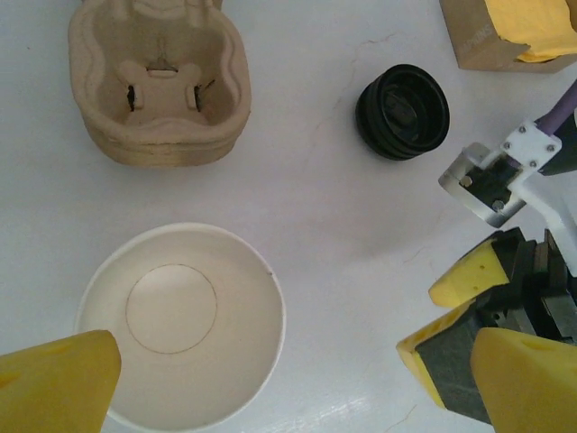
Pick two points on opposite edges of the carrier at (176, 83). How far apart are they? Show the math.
True size ≈ 10.6 cm
Endpoints: (70, 83), (250, 83)
Size in the image = 250 - 70 = 180 px
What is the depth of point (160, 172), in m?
0.29
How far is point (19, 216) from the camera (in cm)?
24.8
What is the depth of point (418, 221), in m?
0.38
